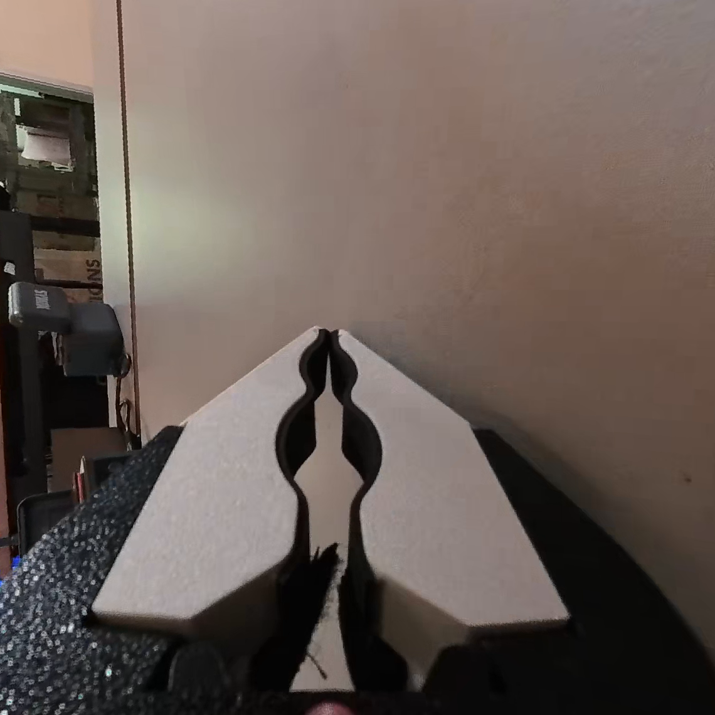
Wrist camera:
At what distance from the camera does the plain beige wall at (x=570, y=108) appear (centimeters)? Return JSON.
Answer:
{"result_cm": 9.4}
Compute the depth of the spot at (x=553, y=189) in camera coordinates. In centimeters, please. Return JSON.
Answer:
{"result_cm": 9.6}
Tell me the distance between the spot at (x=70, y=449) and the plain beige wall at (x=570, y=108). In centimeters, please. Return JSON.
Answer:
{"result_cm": 52.0}
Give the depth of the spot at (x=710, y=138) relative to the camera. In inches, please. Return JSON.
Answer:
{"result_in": 3.0}
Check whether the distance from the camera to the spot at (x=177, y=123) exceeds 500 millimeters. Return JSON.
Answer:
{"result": false}
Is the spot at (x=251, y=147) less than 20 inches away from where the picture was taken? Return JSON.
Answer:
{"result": true}
